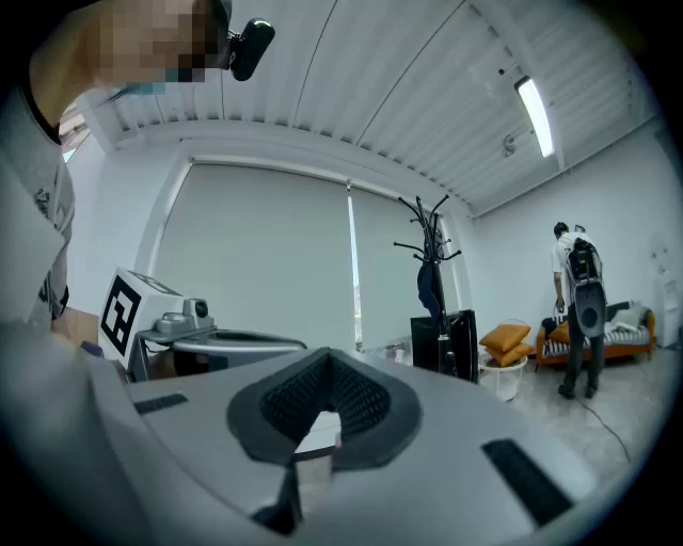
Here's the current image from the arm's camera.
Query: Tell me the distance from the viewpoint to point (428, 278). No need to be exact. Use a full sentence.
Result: In this image, the depth of point (428, 278) is roughly 70 centimetres.
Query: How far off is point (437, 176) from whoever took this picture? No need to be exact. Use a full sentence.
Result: From where the picture was taken, point (437, 176) is about 189 centimetres away.
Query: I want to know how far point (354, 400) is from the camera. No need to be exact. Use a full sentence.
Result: Point (354, 400) is at a depth of 7 centimetres.
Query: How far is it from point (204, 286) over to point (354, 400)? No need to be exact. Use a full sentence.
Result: The actual distance between point (204, 286) and point (354, 400) is close to 131 centimetres.
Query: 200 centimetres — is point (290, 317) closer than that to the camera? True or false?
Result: True
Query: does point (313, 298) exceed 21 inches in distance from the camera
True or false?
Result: True
